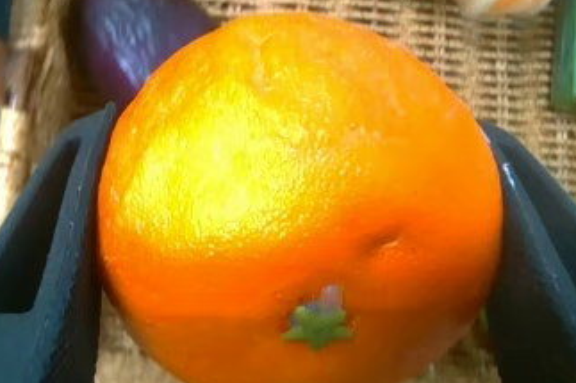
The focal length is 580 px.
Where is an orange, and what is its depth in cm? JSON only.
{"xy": [298, 207], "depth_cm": 8.1}
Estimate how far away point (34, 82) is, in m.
0.164
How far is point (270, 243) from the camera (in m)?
0.081
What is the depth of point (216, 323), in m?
0.088
